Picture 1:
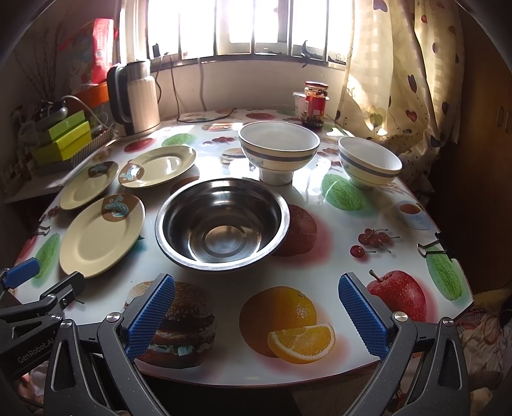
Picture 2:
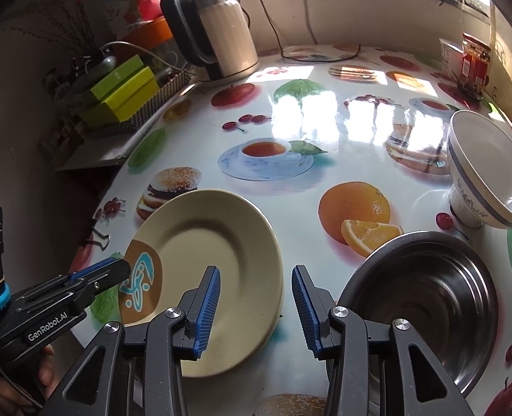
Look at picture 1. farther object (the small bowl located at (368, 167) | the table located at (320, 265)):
The small bowl
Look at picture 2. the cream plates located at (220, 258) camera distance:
154mm
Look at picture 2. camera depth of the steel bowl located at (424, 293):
108mm
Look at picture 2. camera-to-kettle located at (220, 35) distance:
300mm
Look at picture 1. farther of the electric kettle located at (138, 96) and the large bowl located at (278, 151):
The electric kettle
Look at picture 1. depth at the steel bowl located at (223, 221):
223mm
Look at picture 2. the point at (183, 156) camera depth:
280mm
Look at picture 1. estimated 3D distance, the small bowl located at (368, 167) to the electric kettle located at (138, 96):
572mm
